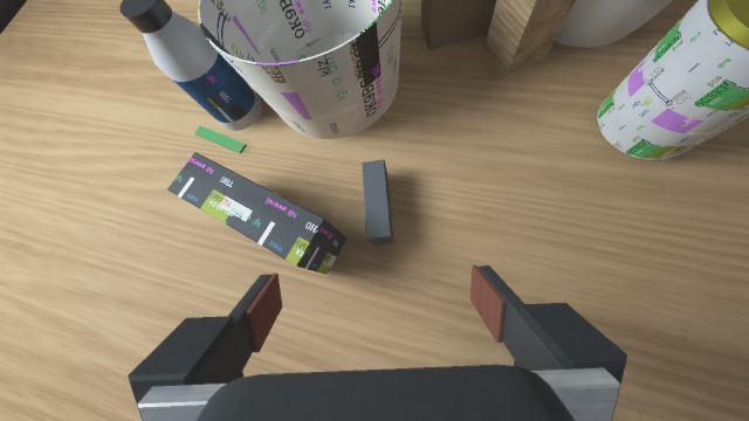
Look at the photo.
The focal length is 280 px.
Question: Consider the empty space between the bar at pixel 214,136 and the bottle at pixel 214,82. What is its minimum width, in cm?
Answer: 0.9 centimeters

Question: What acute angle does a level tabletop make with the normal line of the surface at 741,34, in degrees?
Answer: 45°

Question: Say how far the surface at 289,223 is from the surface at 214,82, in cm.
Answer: 16.2 centimeters

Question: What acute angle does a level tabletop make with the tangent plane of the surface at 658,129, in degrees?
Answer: 90°

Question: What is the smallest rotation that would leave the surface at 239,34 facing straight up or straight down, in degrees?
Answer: 84°

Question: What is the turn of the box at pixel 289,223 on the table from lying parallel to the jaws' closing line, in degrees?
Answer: 31°

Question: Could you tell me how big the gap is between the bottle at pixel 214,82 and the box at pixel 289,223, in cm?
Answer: 6.6 centimeters

